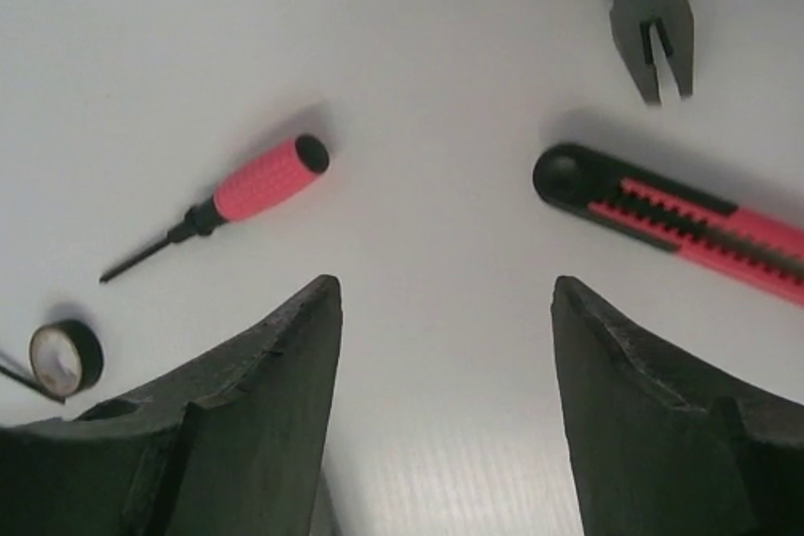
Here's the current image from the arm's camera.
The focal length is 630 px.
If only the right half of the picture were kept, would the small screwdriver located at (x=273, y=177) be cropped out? yes
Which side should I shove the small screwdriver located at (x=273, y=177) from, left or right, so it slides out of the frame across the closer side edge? right
